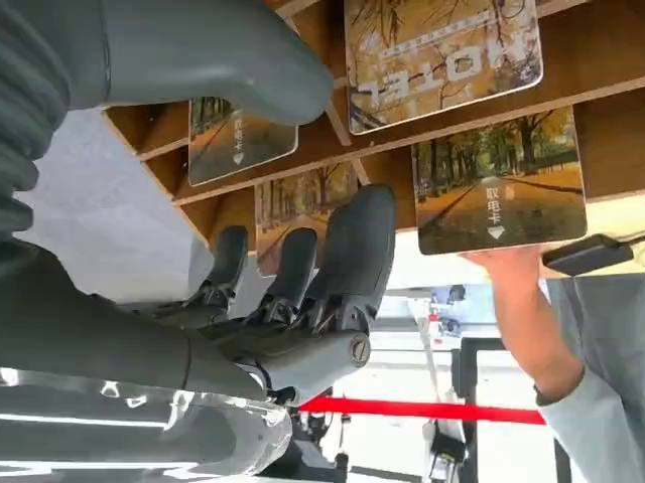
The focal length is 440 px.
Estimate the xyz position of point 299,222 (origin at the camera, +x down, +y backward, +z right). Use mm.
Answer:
(-9, -202, -10)

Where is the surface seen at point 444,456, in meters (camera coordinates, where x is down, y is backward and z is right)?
(1.348, -2.697, 0.766)

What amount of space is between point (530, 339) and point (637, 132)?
1.506ft

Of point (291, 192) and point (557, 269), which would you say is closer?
point (291, 192)

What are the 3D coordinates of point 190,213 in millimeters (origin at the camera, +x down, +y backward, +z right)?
(-14, -227, -68)

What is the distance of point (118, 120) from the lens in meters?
0.19

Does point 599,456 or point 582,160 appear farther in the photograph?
point 599,456

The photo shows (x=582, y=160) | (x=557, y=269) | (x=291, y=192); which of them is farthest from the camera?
(x=557, y=269)

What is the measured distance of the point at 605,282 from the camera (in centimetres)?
69.4

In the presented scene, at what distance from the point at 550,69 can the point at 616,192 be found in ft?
0.15

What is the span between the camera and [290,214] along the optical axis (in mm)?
206

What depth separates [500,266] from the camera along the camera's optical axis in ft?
1.55

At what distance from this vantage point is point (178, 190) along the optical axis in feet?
0.71

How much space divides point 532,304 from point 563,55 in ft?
1.45

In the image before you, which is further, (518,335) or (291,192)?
(518,335)

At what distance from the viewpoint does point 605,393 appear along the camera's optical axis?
1.901 feet

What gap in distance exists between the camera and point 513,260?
1.530 ft

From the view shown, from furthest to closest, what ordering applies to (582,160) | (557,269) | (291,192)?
1. (557,269)
2. (291,192)
3. (582,160)

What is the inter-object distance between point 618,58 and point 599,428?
0.61 meters

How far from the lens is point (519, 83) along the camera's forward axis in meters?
0.11

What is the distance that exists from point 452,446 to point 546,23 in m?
3.03

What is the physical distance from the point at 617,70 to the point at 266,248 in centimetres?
14.9

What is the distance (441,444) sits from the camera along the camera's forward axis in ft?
8.98
